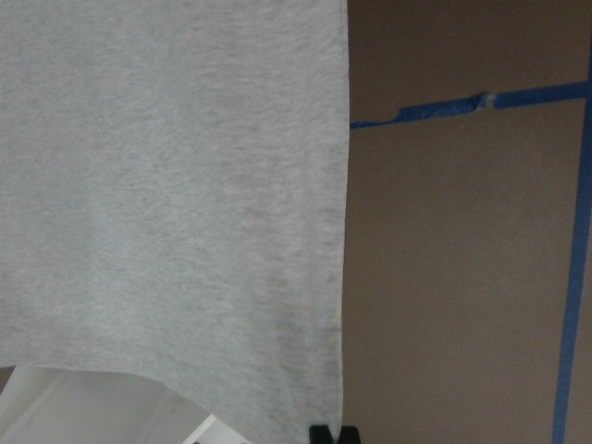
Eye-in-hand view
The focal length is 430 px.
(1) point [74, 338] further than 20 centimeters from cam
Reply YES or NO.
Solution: YES
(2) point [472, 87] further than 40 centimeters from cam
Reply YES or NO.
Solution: NO
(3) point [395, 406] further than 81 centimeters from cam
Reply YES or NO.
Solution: NO
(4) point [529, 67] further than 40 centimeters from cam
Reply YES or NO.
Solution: NO
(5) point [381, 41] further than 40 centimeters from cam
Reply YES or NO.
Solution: NO
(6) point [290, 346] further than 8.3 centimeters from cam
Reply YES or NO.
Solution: YES
